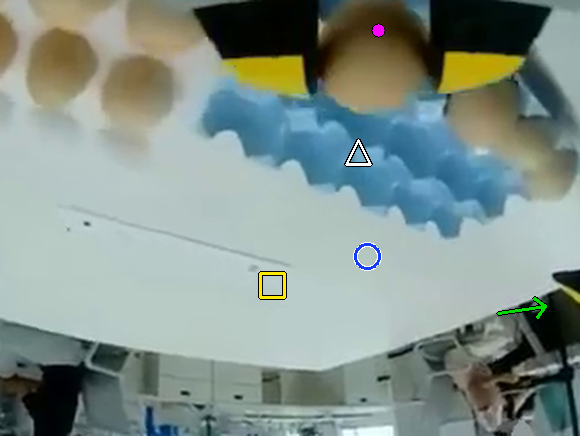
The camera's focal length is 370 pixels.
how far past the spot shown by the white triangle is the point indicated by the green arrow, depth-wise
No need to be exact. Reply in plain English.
Roughly 147 centimetres farther from the camera.

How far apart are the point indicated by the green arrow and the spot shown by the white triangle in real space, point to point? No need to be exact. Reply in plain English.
roughly 208 centimetres

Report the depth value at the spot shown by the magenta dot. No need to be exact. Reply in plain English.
It's about 10 centimetres away.

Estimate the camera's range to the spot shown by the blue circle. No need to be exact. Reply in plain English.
The camera is 41 centimetres from the spot shown by the blue circle.

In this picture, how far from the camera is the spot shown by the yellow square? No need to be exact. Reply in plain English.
48 centimetres.

